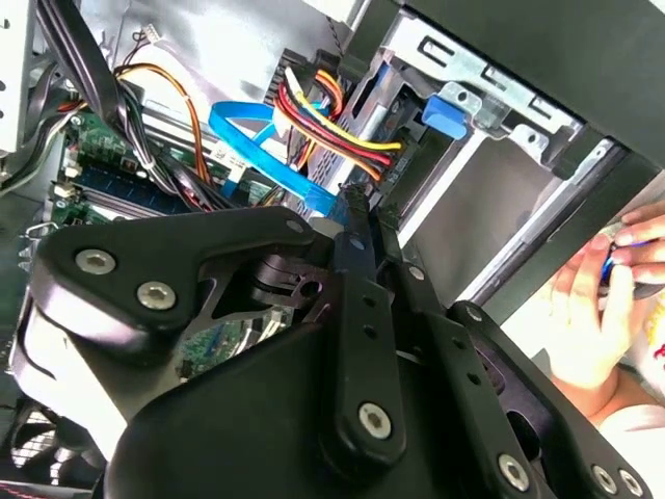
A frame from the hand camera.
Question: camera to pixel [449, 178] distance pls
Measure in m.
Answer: It's 0.174m away.

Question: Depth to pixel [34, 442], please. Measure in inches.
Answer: I'd estimate 12.5in.

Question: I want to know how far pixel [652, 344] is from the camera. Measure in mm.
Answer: Roughly 544mm from the viewpoint.

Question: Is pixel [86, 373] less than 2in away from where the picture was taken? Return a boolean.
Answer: false

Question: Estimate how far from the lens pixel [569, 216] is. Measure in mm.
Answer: Approximately 167mm.

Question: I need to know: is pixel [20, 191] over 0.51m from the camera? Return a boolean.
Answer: false

